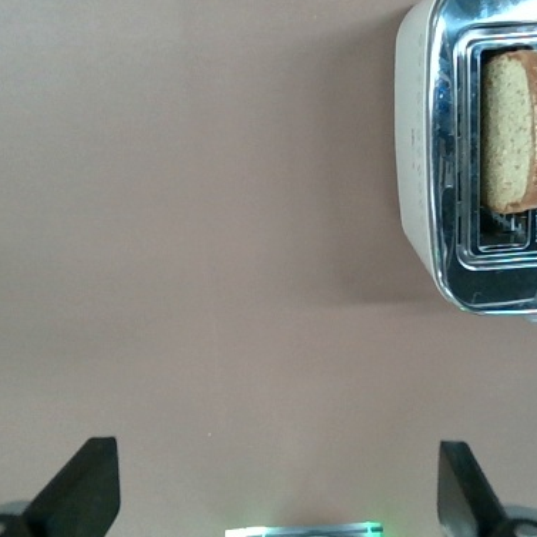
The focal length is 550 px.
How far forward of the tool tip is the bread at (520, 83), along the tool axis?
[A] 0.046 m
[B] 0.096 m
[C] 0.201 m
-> C
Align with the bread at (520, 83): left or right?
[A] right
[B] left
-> A
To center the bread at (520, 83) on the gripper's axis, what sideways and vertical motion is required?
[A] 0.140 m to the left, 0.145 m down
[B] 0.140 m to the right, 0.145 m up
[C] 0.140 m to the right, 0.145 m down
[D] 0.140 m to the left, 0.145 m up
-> B
